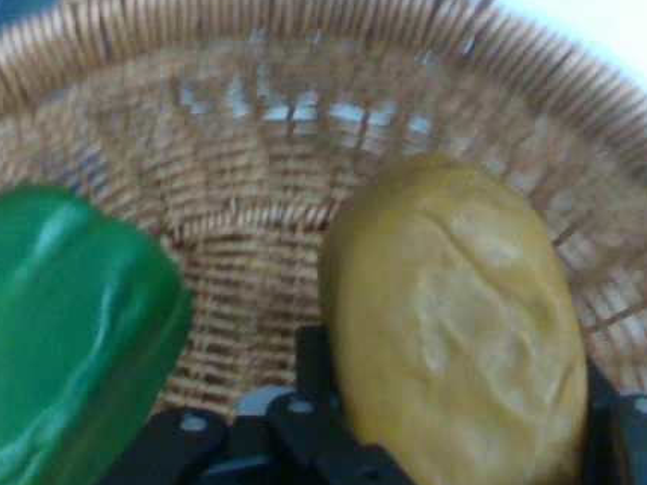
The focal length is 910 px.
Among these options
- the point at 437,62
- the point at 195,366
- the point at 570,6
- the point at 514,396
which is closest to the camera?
the point at 514,396

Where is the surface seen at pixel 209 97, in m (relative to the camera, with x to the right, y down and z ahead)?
(-0.029, -0.037, 0.232)

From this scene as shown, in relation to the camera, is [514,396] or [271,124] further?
[271,124]

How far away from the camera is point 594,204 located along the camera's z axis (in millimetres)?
223

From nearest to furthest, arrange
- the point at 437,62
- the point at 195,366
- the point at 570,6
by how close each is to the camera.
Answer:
the point at 437,62 → the point at 195,366 → the point at 570,6

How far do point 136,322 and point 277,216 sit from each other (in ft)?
0.199

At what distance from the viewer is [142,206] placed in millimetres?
249

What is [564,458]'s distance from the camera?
0.144 meters

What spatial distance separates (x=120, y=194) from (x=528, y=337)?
0.134 m

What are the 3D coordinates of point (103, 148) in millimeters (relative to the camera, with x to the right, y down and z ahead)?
(-57, -24, 236)

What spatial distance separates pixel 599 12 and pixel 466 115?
106 millimetres

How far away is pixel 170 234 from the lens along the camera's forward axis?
25.3 cm

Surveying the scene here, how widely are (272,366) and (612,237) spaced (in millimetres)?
95

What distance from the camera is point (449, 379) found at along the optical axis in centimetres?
14.5

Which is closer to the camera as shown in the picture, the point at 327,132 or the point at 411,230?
the point at 411,230

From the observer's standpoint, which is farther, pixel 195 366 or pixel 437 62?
pixel 195 366

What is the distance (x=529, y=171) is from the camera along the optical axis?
0.227 metres

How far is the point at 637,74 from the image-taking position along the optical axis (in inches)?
7.91

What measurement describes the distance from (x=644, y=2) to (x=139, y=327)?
0.199 meters

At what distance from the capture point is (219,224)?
0.253 m

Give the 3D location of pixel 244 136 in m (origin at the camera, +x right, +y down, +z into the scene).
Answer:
(-0.021, -0.028, 0.243)

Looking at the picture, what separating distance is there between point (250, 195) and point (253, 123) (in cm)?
2.2

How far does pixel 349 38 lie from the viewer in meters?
0.214
